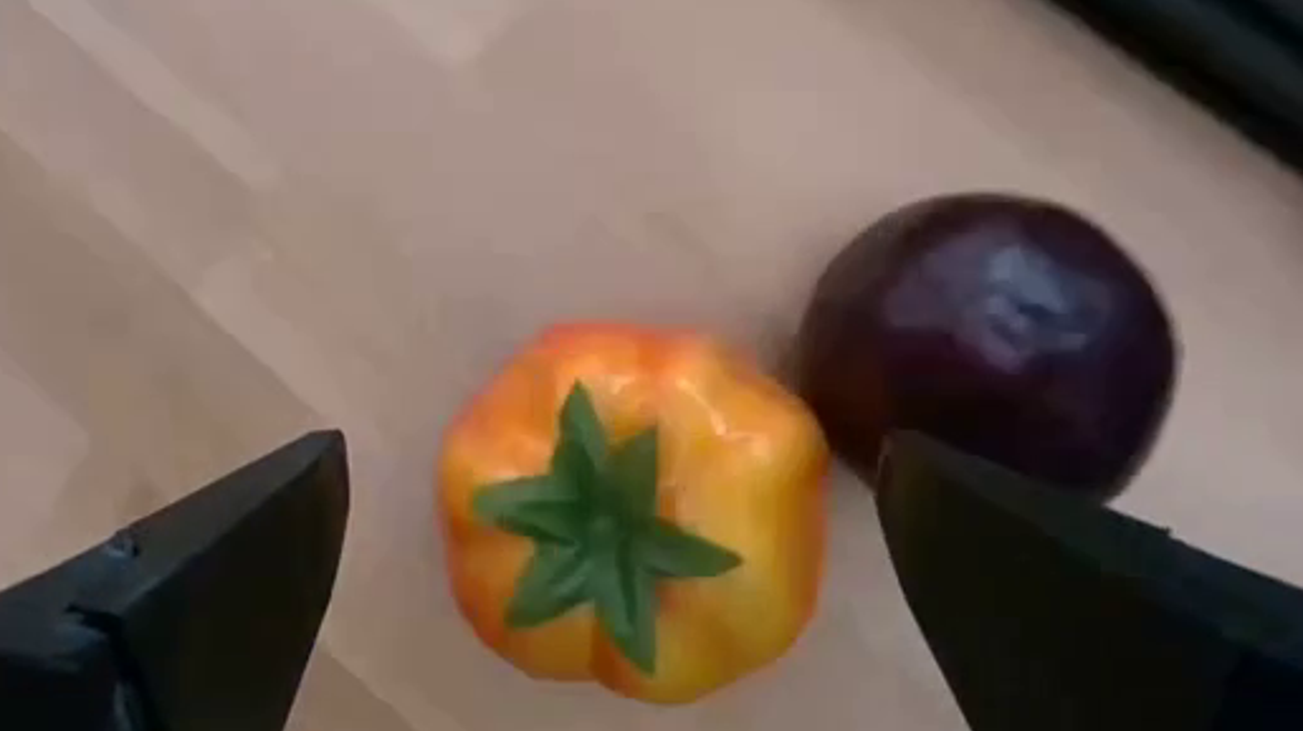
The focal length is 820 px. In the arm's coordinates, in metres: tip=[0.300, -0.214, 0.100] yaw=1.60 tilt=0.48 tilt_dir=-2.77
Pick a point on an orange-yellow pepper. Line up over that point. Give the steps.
Orange-yellow pepper: at (631, 509)
Spot straight below the gripper: (626, 468)
Offset right in the picture: about 0.000 m
Offset up in the picture: about -0.007 m
Picture right, in the arm's axes = (cos(yaw), sin(yaw)) = (cos(1.60), sin(1.60)) = (-0.029, 1.000)
Picture up, in the arm's axes = (-sin(yaw), cos(yaw)) = (-1.000, -0.029)
Move = offset right * picture right + offset up * picture up = 0.000 * (-0.029, 1.000) + (-0.007) * (-1.000, -0.029) = (0.007, 0.000) m
Goal = tip + move = (0.300, -0.214) + (0.007, 0.000) = (0.307, -0.214) m
Length of the move = sqrt(0.007^2 + 0.000^2) = 0.007 m
Lined up to begin with (within 0.02 m)? 0.007 < 0.02, so yes
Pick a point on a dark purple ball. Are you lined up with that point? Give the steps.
Dark purple ball: at (990, 337)
Spot straight below the gripper: (626, 468)
Offset right in the picture: about 0.064 m
Offset up in the picture: about 0.023 m
Picture right, in the arm's axes = (cos(yaw), sin(yaw)) = (cos(1.60), sin(1.60)) = (-0.029, 1.000)
Picture up, in the arm's axes = (-sin(yaw), cos(yaw)) = (-1.000, -0.029)
Move = offset right * picture right + offset up * picture up = 0.064 * (-0.029, 1.000) + 0.023 * (-1.000, -0.029) = (-0.025, 0.063) m
Goal = tip + move = (0.300, -0.214) + (-0.025, 0.063) = (0.275, -0.151) m
Length of the move = sqrt((-0.025)^2 + 0.063^2) = 0.068 m
Lined up (within 0.02 m)? 0.068 >= 0.02, so no
